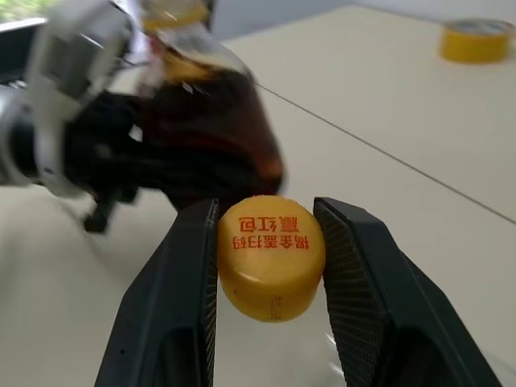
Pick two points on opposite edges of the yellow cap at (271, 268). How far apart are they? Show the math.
Real size ≈ 2.9 cm
Edge pixels: (271, 195), (271, 322)
Size in the image = 322 - 195 = 127 px
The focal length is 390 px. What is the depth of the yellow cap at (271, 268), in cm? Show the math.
Distance = focal length * real size / size in the image = 390 * 2.9 / 127 = 8.9 cm
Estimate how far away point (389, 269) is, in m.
0.067
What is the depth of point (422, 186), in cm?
33.4
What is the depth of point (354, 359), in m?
0.073
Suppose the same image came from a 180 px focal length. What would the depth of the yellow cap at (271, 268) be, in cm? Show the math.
Distance = focal length * real size / size in the image = 180 * 2.9 / 127 = 4.1 cm
